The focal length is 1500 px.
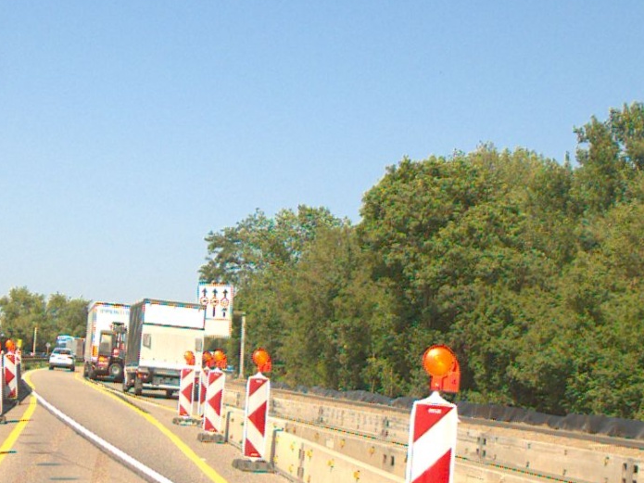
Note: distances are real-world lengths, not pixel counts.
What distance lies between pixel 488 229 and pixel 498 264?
1968 millimetres

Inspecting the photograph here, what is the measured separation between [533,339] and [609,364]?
2934 mm

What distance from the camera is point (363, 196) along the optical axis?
6651cm

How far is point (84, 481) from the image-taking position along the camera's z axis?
1608 cm

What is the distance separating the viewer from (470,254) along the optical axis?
6348 centimetres

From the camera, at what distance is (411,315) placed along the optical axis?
68.3 m

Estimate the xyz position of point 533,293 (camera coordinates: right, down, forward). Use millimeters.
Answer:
(7646, 1834, 56102)

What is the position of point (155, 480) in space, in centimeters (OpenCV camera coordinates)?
(-183, 252, 1637)

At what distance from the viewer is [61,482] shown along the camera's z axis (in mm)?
15846

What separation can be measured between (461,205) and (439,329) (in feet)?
21.4

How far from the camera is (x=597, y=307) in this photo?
164 ft

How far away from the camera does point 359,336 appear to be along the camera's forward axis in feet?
253

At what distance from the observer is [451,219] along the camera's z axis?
64199mm

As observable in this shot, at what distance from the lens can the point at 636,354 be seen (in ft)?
159

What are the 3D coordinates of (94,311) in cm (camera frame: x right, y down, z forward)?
(-1191, 347, 7767)
